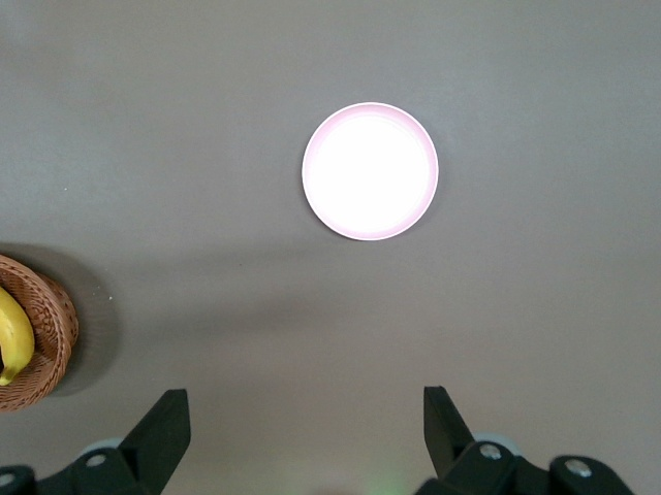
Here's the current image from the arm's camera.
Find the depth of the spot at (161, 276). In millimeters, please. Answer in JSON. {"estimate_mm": 624}
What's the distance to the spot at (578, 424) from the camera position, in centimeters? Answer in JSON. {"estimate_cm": 66.2}
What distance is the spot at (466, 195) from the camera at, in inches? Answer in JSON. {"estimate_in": 23.8}
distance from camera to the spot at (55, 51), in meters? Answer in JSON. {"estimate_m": 0.572}
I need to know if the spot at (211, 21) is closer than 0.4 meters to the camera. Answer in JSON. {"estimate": false}
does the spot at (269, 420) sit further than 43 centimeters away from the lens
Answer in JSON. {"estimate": true}
